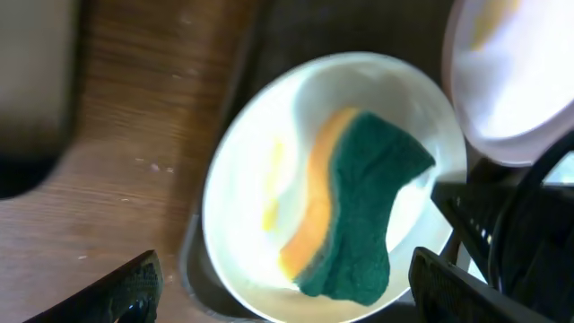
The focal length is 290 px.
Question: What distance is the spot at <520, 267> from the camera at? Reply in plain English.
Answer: By my estimate, the spot at <520, 267> is 16 cm from the camera.

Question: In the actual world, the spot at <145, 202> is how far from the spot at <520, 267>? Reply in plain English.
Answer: Measured in 3D, the distance from the spot at <145, 202> to the spot at <520, 267> is 21 cm.

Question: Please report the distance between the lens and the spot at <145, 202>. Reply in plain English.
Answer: From the lens, the spot at <145, 202> is about 17 cm away.

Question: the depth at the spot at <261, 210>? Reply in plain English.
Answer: The z-distance from the camera to the spot at <261, 210> is 19 cm.

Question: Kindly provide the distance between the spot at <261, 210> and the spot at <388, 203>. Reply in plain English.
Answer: A straight line from the spot at <261, 210> to the spot at <388, 203> would be 8 cm long.

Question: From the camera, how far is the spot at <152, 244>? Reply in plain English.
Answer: The spot at <152, 244> has a depth from the camera of 18 cm.

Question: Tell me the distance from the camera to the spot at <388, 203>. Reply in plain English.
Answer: The spot at <388, 203> lies at roughly 18 cm from the camera.

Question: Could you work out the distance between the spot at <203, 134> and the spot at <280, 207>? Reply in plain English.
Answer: Straight-line distance, the spot at <203, 134> to the spot at <280, 207>: 7 cm.

